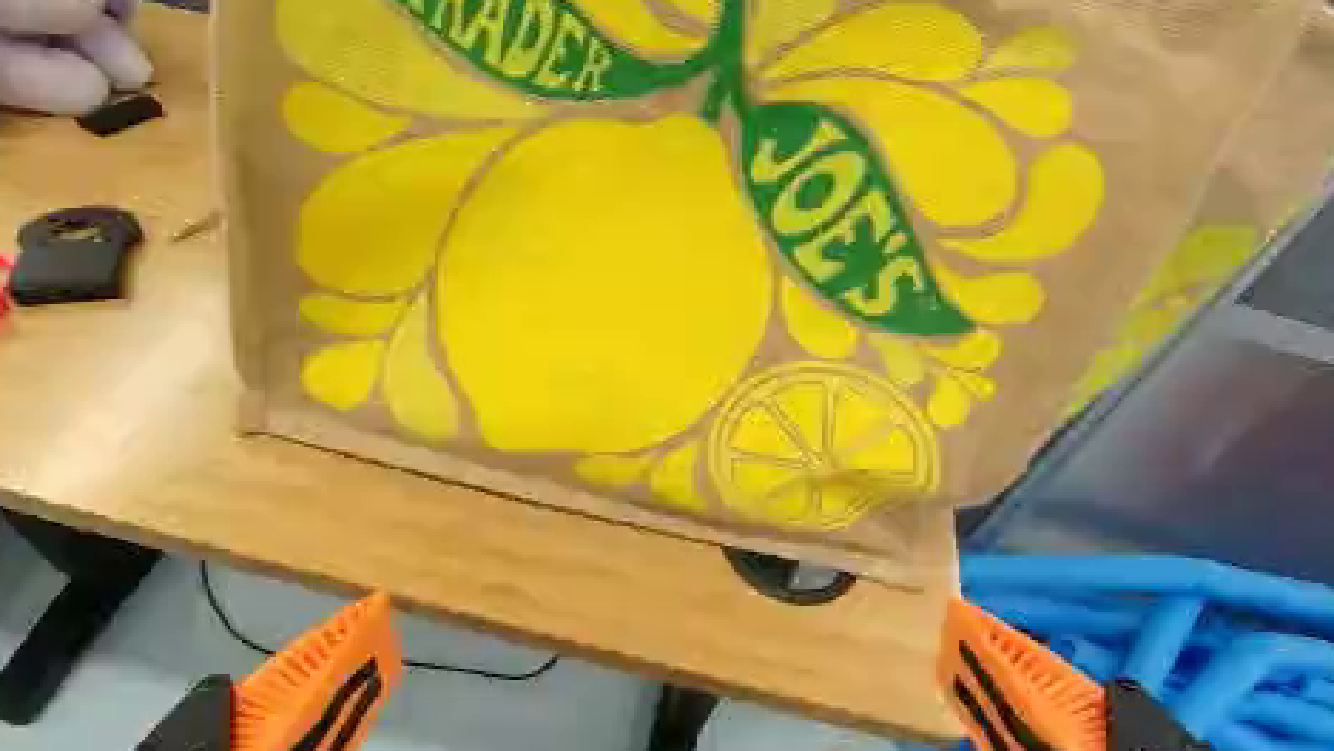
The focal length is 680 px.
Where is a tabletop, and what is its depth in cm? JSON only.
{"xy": [385, 527], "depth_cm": 39.4}
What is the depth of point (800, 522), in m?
0.398
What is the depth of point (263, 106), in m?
0.290
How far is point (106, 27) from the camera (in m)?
0.589
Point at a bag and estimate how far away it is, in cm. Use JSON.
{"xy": [612, 248], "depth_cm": 34.6}
